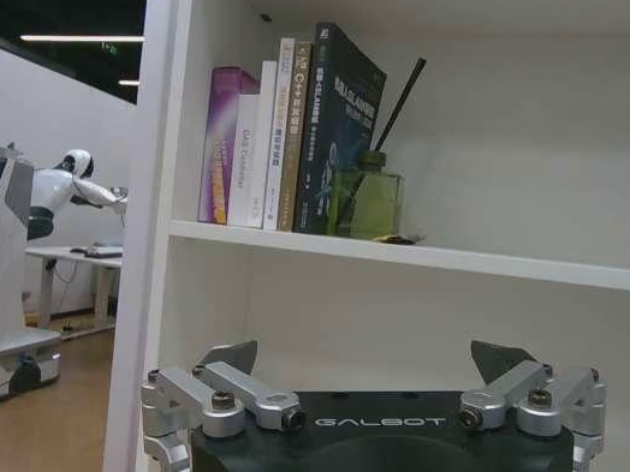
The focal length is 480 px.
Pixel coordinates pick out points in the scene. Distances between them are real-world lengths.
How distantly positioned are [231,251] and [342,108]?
10.64 inches

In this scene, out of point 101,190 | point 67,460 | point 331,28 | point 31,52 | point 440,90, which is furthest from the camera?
point 31,52

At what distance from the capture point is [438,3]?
61.5 cm

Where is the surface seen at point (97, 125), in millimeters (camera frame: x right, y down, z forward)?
(-1998, -1019, 4473)

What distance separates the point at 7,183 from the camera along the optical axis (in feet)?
8.03

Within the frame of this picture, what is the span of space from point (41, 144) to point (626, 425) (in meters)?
4.37

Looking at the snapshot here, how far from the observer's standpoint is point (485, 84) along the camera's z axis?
0.69m

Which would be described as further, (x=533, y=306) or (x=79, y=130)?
(x=79, y=130)

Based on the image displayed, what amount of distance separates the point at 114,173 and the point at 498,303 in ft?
15.08

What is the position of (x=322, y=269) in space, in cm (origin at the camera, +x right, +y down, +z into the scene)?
(1.3, 5.4, 76.0)

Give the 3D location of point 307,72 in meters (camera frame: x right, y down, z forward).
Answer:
(-0.009, -0.198, 0.576)

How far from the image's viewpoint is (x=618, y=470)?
0.63m

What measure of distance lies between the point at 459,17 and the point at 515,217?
0.29m

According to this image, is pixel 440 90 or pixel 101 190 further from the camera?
pixel 101 190

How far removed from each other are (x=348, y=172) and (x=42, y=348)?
2723 millimetres

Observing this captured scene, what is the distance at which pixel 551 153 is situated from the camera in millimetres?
657

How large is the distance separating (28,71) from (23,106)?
11.05 inches

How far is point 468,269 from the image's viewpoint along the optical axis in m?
0.47

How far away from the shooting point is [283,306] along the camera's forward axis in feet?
2.56

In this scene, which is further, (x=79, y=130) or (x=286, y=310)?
(x=79, y=130)

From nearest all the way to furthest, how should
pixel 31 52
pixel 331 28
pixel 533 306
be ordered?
pixel 331 28
pixel 533 306
pixel 31 52

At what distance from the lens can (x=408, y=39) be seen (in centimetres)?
72.2

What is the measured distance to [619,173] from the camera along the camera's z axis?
629 mm
